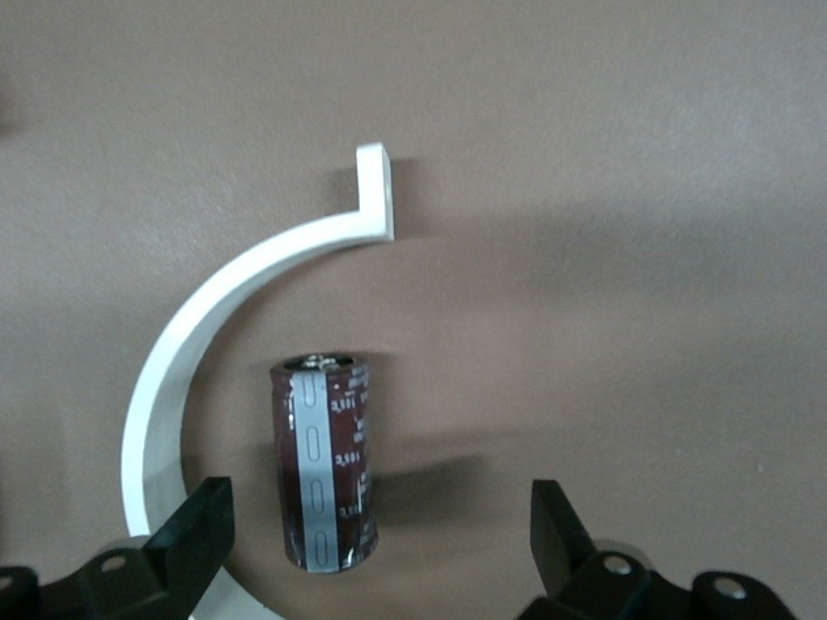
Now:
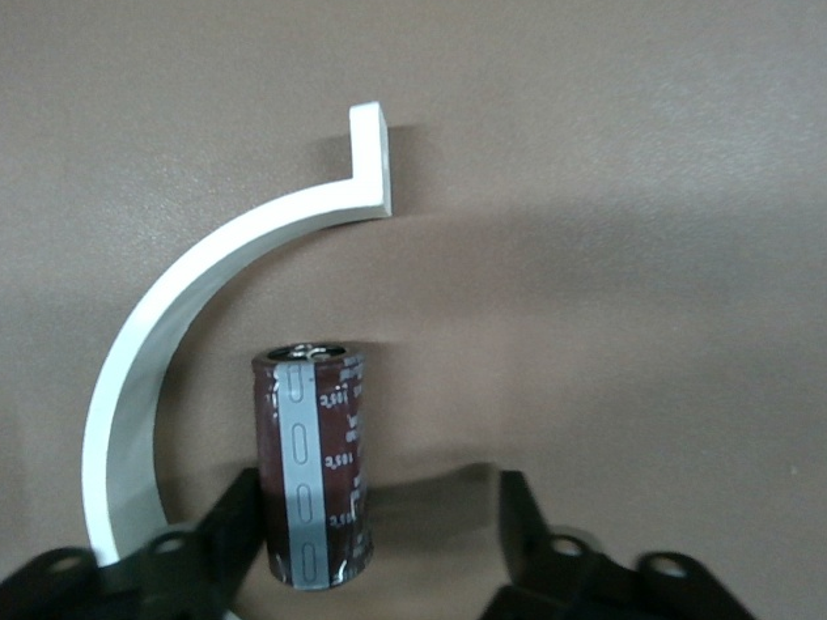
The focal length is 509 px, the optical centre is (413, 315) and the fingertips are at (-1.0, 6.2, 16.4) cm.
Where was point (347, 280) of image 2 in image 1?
[354, 297]
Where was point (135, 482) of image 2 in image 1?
[167, 478]
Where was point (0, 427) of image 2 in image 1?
[44, 428]
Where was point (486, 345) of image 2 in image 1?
[480, 355]
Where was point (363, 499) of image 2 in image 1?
[369, 492]
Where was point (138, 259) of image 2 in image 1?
[167, 279]
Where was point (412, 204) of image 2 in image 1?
[413, 229]
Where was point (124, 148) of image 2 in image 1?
[155, 179]
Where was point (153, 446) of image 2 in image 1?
[181, 446]
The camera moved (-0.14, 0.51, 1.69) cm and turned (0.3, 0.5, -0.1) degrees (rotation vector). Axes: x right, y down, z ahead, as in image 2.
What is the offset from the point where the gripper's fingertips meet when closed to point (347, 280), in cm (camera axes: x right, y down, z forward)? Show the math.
In image 1: (354, 297)
Lens distortion: small
With the camera's turn undone = (354, 297) rotated by (-0.3, -0.5, 0.1) degrees = (350, 300)
Shift in y = 300 − 280 = 20 px
Pixels from centre = 300 − 315 = -15 px
Depth = (focal length × move down − pixels from centre × move ahead) ÷ shift = (509 × 0.51 − (-15) × 1.69) ÷ 20 = (259.59 − (-25.35)) ÷ 20 = 284.94 ÷ 20 = 14.2 cm
Right of the camera = (x − centre x) × depth ÷ focal length = (347 − 413) × 14.2 ÷ 509 = -1.8 cm
Down from the camera = (y − centre y) × depth ÷ focal length = (280 − 315) × 14.2 ÷ 509 = -1.0 cm
From the fingertips = (right, down, depth) − fingertips = (-1.8, -1.0, 14.2) − (-1.0, 6.2, 16.4) = (-0.8, -7.2, -2.2) cm
Between the fingers? no
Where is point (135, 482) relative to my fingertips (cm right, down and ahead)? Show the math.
In image 1: (167, 478)
Lens distortion: small
With the camera's turn undone = (167, 478) rotated by (-0.3, -0.5, 0.1) degrees = (161, 481)
Shift in x = 161 − 135 = 26 px
Pixels from centre = 161 − 413 = -252 px
Depth = (focal length × move right − pixels from centre × move ahead) ÷ shift = (509 × (-0.14) − (-252) × 1.69) ÷ 26 = (-71.26 − (-425.88)) ÷ 26 = 354.62 ÷ 26 = 13.6 cm
Right of the camera = (x − centre x) × depth ÷ focal length = (135 − 413) × 13.6 ÷ 509 = -7.4 cm
Down from the camera = (y − centre y) × depth ÷ focal length = (482 − 315) × 13.6 ÷ 509 = 4.5 cm
From the fingertips = (right, down, depth) − fingertips = (-7.4, 4.5, 13.6) − (-1.0, 6.2, 16.4) = (-6.4, -1.7, -2.8) cm
Between the fingers? no
